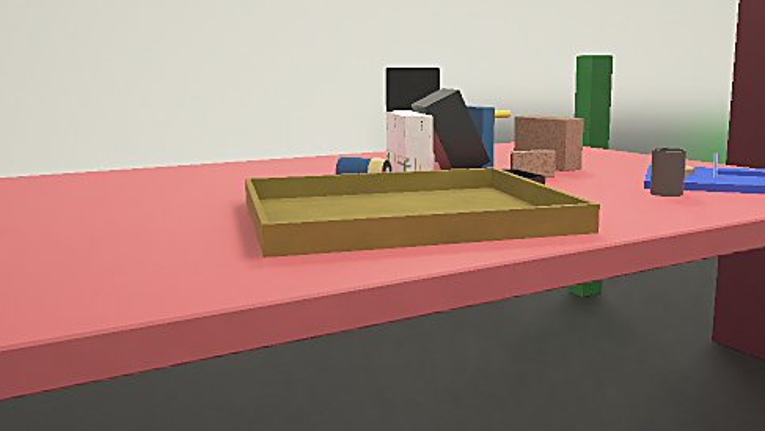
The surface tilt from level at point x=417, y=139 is 90°.
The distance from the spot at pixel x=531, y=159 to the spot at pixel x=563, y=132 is 8.4 cm.
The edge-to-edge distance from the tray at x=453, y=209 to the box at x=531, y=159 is 9.0 cm.
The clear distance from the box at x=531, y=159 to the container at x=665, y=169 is 14.7 cm.
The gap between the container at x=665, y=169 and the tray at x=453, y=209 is 15.5 cm.
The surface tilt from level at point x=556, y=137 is 90°.
